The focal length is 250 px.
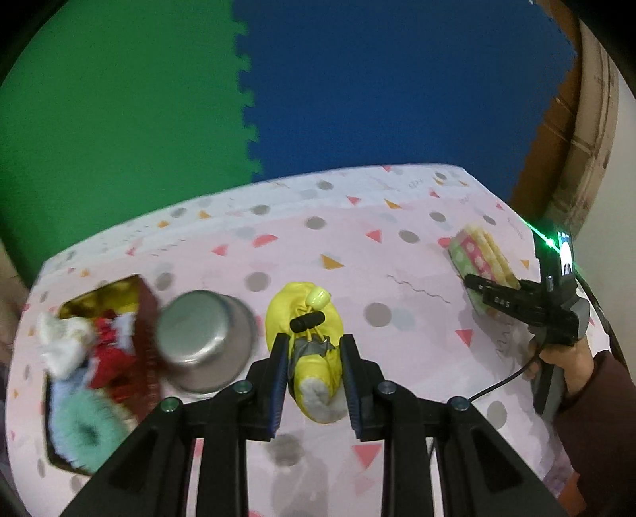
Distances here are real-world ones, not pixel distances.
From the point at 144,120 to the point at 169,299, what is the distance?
34.4 centimetres

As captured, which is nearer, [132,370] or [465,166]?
[132,370]

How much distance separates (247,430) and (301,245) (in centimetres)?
28.4

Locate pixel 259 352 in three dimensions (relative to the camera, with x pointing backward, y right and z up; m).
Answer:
(-0.229, -0.054, -0.077)

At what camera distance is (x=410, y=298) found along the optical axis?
268 mm

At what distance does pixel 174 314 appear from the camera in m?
0.212

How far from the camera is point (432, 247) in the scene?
1.065 ft

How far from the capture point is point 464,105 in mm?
434

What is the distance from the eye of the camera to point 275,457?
0.525 ft

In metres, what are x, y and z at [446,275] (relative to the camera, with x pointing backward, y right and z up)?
(-0.289, 0.175, -0.002)

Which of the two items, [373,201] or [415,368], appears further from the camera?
[373,201]

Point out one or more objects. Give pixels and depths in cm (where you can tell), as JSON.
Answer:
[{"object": "upturned steel bowl", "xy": [205, 338], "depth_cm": 19.7}, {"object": "dark red box", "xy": [139, 318], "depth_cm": 20.7}, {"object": "teal fluffy ring", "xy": [84, 430]}, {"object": "yellow drawstring pouch", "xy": [308, 318], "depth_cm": 12.1}]

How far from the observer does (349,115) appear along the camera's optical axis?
423 mm

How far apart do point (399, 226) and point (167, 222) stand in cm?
40.6

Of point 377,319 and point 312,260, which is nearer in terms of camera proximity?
point 377,319

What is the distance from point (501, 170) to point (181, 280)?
0.985 metres

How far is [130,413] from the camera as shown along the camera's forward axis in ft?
0.490

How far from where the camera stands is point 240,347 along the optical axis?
21.5 centimetres
